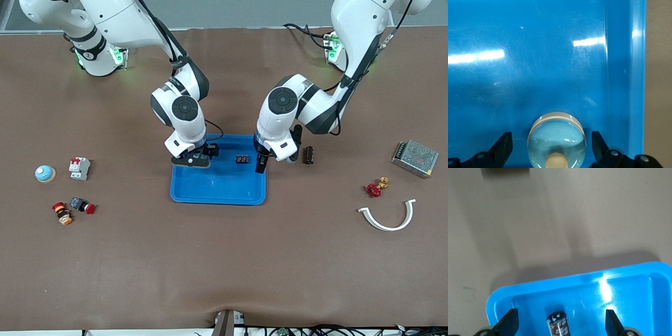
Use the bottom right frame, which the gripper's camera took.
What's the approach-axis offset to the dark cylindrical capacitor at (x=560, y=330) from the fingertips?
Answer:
Something like 3.9cm.
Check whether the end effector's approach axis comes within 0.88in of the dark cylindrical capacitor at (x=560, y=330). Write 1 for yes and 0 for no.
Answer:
0
